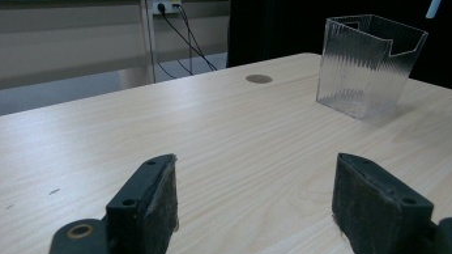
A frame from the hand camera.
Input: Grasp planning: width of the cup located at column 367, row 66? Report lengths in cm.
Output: 12.2
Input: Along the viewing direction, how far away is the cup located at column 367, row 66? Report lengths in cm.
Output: 34.7
